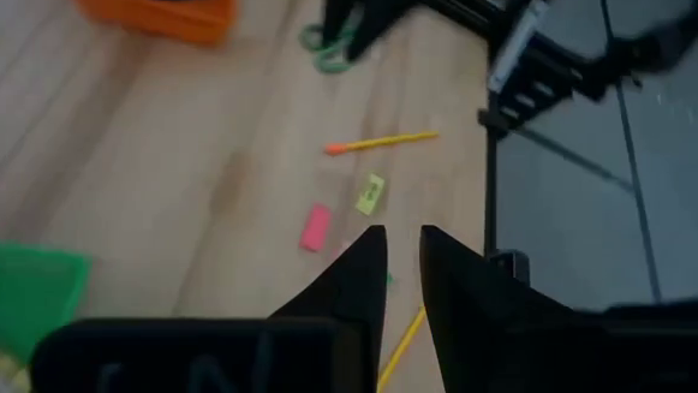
To push the orange bin at (196, 21) off the nearer of the photo's left and right edges, which side of it do I poke, right or left? Return JSON. -> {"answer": "right"}
Reading the photo row by row from the bottom, which of the pencil at (415, 326) or the pink eraser at (316, 228) would you reach first? Return JSON. -> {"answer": "the pencil"}
If the image gets a direction arrow showing which way the gripper must move to reach the pink eraser at (316, 228), does it point right or left? Return JSON. -> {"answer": "left"}
